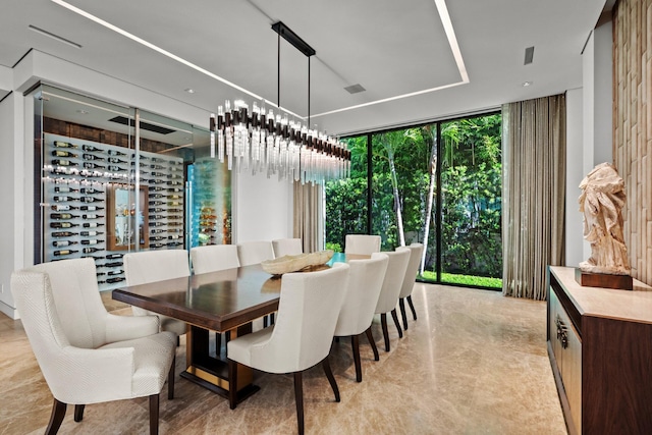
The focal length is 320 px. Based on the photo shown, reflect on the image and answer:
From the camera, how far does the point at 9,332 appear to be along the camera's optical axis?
3.28m

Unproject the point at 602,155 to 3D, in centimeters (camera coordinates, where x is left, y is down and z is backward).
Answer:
(-241, -54, -281)

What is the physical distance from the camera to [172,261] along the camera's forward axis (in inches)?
110

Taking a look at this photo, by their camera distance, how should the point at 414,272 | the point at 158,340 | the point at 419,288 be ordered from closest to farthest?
the point at 158,340, the point at 414,272, the point at 419,288

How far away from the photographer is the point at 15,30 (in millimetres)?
2959

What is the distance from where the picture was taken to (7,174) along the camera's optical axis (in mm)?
3781

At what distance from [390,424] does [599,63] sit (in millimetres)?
3377

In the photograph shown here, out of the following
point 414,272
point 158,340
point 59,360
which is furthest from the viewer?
point 414,272

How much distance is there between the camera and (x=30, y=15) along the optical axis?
2.74 metres

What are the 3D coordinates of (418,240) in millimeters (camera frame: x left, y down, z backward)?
(-1646, 418, -5750)

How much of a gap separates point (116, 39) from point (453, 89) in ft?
12.6

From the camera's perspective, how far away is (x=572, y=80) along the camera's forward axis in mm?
3914

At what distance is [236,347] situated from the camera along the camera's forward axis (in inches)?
74.5

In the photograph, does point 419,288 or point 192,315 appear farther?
point 419,288

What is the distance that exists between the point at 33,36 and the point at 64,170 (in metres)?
1.50

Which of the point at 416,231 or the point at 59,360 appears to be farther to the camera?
the point at 416,231

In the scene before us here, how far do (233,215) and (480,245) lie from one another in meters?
4.21

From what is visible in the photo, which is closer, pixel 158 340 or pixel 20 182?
pixel 158 340

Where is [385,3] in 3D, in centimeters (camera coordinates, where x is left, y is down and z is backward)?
(-47, -168, -253)

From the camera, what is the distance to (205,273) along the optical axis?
2.81 meters

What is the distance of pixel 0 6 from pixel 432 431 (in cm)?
444

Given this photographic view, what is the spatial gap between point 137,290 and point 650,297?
9.73 ft

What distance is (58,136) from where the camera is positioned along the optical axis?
3.87 metres
